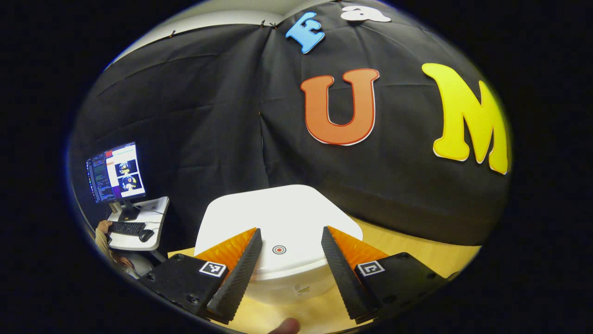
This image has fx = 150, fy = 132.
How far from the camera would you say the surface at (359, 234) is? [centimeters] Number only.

14.6

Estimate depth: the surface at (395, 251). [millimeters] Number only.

318

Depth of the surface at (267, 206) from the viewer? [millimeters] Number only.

213

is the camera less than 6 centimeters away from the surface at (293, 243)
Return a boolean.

False

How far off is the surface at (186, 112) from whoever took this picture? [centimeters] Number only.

54.1

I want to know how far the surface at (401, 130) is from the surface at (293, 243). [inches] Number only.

14.8

